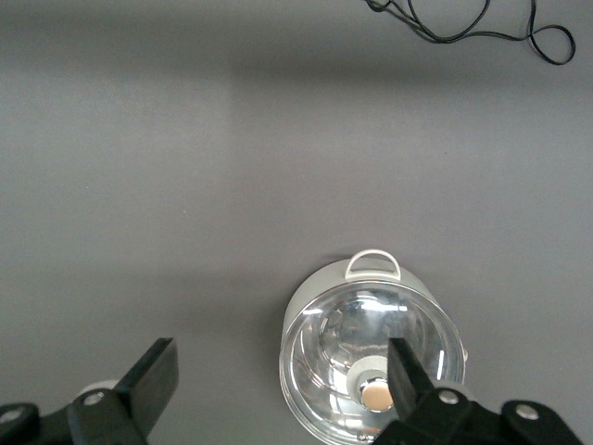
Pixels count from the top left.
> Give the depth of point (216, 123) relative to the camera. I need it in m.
0.562 meters
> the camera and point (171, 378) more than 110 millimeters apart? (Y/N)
Y
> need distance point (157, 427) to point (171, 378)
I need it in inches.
23.9 inches
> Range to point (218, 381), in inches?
24.3 inches
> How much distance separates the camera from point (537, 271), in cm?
57.3 centimeters
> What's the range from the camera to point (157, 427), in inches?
25.0 inches
